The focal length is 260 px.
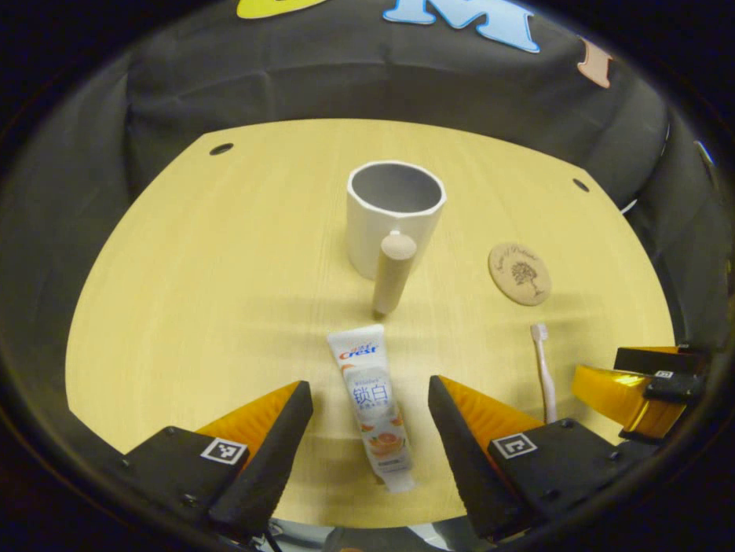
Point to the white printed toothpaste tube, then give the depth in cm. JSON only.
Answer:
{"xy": [372, 404], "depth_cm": 15.9}

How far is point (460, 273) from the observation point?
0.256 m

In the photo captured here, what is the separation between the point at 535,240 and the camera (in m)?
0.300

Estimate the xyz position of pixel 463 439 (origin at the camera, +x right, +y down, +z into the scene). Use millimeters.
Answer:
(40, 77, 76)

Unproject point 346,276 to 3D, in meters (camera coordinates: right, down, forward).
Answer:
(-0.020, 0.000, 0.242)

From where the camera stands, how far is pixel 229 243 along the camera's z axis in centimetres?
25.2

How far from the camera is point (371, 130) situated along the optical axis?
44.6 centimetres

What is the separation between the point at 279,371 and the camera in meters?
0.184

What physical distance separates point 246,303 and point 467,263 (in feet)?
0.778

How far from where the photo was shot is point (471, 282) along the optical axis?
25.1 centimetres

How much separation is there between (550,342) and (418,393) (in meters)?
0.165

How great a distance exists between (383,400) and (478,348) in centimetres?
10.8

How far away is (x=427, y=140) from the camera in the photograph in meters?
0.442

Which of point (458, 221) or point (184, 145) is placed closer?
point (458, 221)

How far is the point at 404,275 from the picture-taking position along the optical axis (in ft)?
0.520

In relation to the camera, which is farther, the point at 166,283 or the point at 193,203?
the point at 193,203

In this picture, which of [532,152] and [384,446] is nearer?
[384,446]

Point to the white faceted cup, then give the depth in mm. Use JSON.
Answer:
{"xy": [394, 216], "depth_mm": 165}

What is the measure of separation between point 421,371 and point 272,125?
0.626 metres
